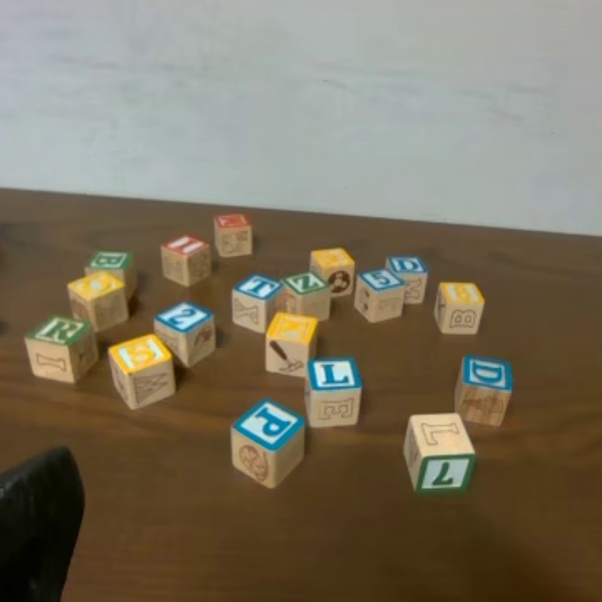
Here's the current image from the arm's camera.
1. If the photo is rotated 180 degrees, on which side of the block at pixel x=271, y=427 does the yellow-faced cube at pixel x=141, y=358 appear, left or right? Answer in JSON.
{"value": "right"}
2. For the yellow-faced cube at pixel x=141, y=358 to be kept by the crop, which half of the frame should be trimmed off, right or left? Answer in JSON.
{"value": "right"}
